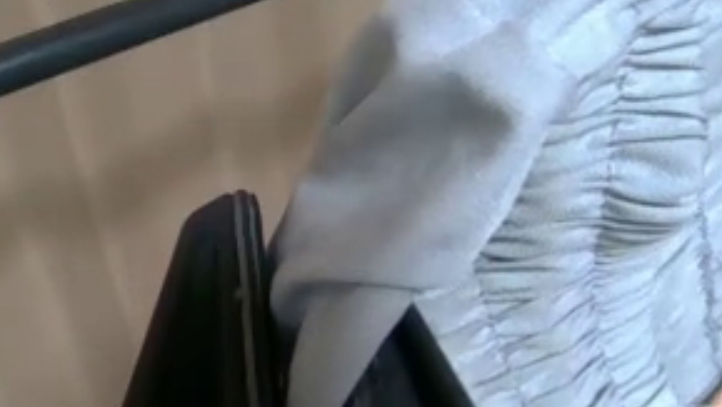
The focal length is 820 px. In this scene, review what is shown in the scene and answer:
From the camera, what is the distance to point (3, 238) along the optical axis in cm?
65.7

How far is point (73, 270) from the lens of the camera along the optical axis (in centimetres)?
72.8

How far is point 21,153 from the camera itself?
64.9cm

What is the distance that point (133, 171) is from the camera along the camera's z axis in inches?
29.27

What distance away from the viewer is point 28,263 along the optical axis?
678 mm

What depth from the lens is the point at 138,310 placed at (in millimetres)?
821

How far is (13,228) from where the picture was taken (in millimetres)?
658

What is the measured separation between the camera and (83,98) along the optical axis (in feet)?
2.279
